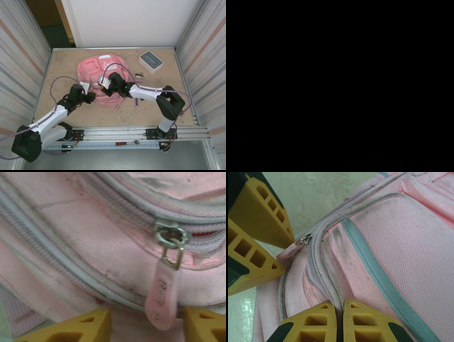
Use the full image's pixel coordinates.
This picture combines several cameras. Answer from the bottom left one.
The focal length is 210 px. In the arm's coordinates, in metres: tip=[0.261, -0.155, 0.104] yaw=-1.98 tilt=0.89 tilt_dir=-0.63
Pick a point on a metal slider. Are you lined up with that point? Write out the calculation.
Metal slider: pixel (169, 235)
Where the gripper would land if lowered vertically: (145, 316)
Offset right in the picture ≈ 0.001 m
Offset up in the picture ≈ 0.028 m
Picture right, in the arm's axes = (cos(yaw), sin(yaw)) = (cos(-1.98), sin(-1.98)) = (-0.398, -0.917)
Picture up, in the arm's axes = (-sin(yaw), cos(yaw)) = (0.917, -0.398)
Move = offset right * picture right + offset up * picture up = 0.001 * (-0.398, -0.917) + 0.028 * (0.917, -0.398) = (0.025, -0.012) m
Goal = tip + move = (0.261, -0.155) + (0.025, -0.012) = (0.286, -0.167) m
Distance to move = sqrt(0.025^2 + (-0.012)^2) = 0.028 m
Lined up (within 0.02 m)? 0.028 >= 0.02, so no
